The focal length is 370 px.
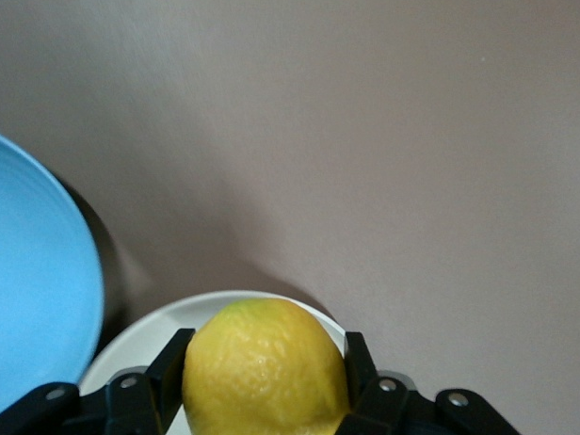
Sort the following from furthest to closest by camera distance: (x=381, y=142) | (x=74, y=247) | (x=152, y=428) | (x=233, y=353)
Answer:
1. (x=381, y=142)
2. (x=74, y=247)
3. (x=233, y=353)
4. (x=152, y=428)

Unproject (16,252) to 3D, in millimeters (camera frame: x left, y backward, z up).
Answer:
(161, -214, -21)

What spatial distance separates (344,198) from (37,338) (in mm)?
206

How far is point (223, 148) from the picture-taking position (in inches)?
9.26

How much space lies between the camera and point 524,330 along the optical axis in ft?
0.895

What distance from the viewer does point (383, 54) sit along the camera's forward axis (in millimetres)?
247

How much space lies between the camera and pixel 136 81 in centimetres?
22.6

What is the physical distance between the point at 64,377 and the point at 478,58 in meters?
0.334

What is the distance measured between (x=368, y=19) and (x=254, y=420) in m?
0.245

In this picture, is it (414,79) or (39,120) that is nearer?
(39,120)

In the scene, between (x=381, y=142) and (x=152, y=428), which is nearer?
(x=152, y=428)

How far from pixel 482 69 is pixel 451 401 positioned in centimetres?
24.0

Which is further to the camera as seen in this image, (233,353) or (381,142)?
(381,142)

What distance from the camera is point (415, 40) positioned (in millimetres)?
250

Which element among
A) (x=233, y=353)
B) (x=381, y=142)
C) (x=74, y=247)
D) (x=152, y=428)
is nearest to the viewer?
(x=152, y=428)

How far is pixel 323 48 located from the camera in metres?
0.241

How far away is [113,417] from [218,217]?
15.5cm

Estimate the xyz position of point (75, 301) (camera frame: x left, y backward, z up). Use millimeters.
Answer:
(124, -211, -49)

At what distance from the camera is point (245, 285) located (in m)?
0.241

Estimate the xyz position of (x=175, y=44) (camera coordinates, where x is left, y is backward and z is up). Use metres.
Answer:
(0.072, -0.228, 0.108)

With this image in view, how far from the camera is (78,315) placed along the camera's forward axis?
0.209 metres

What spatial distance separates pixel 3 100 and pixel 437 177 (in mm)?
280

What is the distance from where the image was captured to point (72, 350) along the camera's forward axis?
0.205 meters
